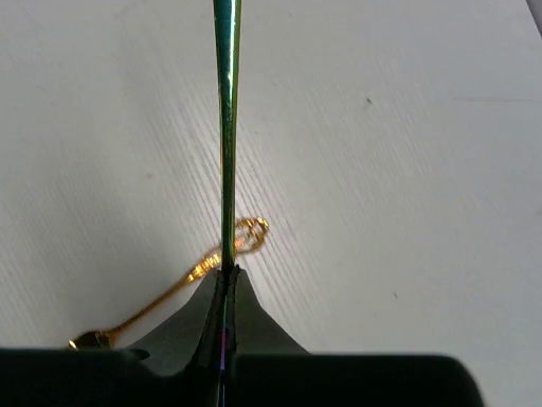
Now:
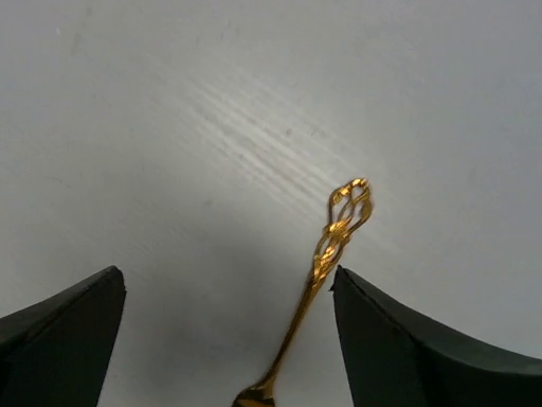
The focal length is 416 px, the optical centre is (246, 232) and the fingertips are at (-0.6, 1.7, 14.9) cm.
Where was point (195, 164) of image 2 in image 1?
[155, 143]
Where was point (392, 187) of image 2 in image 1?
[284, 239]
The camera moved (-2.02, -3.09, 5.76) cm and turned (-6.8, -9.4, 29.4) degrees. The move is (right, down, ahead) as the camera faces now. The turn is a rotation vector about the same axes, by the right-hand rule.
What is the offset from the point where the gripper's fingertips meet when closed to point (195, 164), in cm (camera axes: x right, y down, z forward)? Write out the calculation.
Same point in image 1: (155, 143)
Lens distortion: small
With the camera's turn undone = (155, 143) rotated by (6.8, 9.4, -29.4) degrees = (176, 135)
Shift in y = 135 − 164 = -29 px
Pixels from centre = 135 − 232 = -97 px
Depth = (focal length × move down − pixels from centre × move ahead) ÷ shift = (416 × (-3.09) − (-97) × 5.76) ÷ (-29) = (-1285.44 − (-558.72)) ÷ (-29) = -726.72 ÷ (-29) = 25.1 cm
Right of the camera = (x − centre x) × depth ÷ focal length = (195 − 246) × 25.1 ÷ 416 = -3.1 cm
Down from the camera = (y − centre y) × depth ÷ focal length = (164 − 232) × 25.1 ÷ 416 = -4.1 cm
From the fingertips = (right, down, depth) − fingertips = (-3.1, -4.1, 25.1) − (-0.6, 1.7, 14.9) = (-2.5, -5.8, 10.2) cm
Would the fingertips close on that exact spot? no
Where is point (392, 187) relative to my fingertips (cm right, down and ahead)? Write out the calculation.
Same point in image 1: (284, 239)
Lens distortion: small
With the camera's turn undone = (284, 239) rotated by (6.8, 9.4, -29.4) degrees = (338, 153)
Shift in x = 338 − 392 = -54 px
Pixels from centre = 338 − 246 = 92 px
Depth = (focal length × move right − pixels from centre × move ahead) ÷ shift = (416 × (-2.02) − 92 × 5.76) ÷ (-54) = (-840.32 − 529.92) ÷ (-54) = -1370.24 ÷ (-54) = 25.4 cm
Right of the camera = (x − centre x) × depth ÷ focal length = (392 − 246) × 25.4 ÷ 416 = 8.9 cm
Down from the camera = (y − centre y) × depth ÷ focal length = (187 − 232) × 25.4 ÷ 416 = -2.7 cm
From the fingertips = (right, down, depth) − fingertips = (8.9, -2.7, 25.4) − (-0.6, 1.7, 14.9) = (9.5, -4.4, 10.5) cm
Would the fingertips close on that exact spot? no
